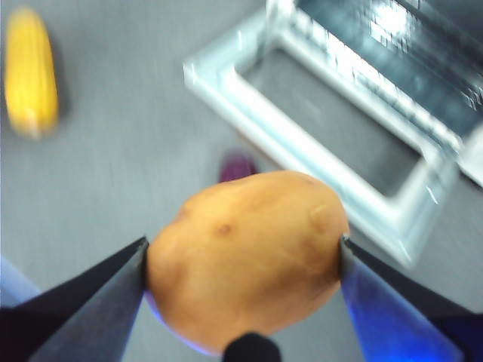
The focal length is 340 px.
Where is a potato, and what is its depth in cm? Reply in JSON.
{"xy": [245, 259], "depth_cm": 10.4}
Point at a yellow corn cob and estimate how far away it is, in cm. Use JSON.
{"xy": [31, 90], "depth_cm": 33.3}
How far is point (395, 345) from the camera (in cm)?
9.2
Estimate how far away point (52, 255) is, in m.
0.311
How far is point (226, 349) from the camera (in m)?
0.071
